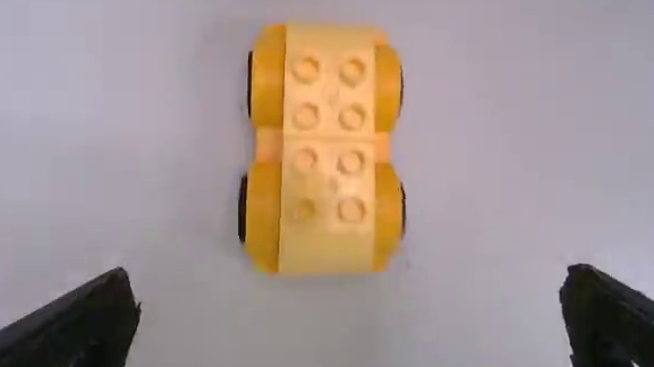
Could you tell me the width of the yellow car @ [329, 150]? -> 51 mm wide.
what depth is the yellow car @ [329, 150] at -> Its depth is about 152 mm.
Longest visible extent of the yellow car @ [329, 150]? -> Somewhere around 90 mm.
